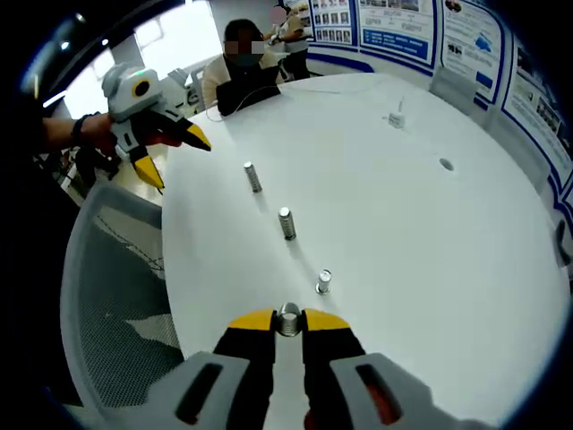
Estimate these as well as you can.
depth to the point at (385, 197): 0.274 metres
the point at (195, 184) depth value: 0.351 metres
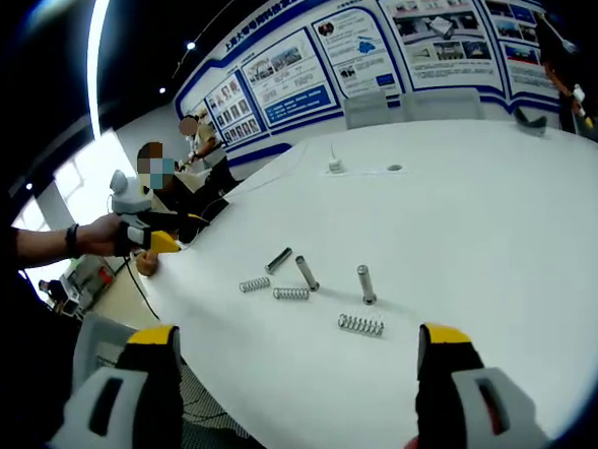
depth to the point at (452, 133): 0.579 metres
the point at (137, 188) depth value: 0.274 metres
